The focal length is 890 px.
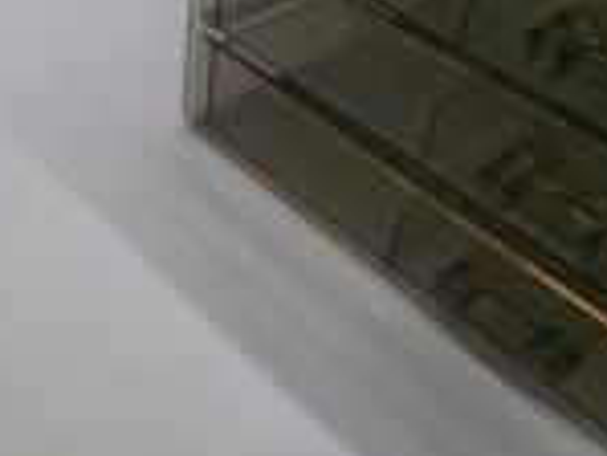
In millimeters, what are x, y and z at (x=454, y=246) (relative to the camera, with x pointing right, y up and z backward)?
(35, -4, -213)

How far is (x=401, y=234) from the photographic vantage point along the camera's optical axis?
224 millimetres

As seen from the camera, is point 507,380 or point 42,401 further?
point 507,380

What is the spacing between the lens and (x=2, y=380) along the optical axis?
0.195 m

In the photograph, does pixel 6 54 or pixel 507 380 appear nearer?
pixel 507 380

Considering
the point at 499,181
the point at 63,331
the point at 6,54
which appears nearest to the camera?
the point at 499,181

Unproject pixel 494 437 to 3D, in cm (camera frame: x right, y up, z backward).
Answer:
(4.2, -4.7, -20.6)

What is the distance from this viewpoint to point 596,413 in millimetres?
206

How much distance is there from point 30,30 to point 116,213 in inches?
3.66

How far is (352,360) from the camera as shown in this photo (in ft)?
0.705

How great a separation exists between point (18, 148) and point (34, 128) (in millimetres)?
10

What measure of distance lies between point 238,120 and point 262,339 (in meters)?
0.069

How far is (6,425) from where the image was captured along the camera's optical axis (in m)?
0.188

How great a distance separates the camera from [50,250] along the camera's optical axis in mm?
225

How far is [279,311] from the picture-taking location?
0.222 metres

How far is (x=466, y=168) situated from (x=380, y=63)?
32mm

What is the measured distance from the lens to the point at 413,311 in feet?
0.750

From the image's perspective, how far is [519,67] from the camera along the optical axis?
0.181 m

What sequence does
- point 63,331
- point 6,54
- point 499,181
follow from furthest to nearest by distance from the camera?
point 6,54 → point 63,331 → point 499,181

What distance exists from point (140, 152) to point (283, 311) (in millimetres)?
69

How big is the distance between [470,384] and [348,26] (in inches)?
3.52

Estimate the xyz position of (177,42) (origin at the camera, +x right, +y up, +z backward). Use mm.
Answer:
(-43, 63, -296)

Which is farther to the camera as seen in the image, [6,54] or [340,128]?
[6,54]
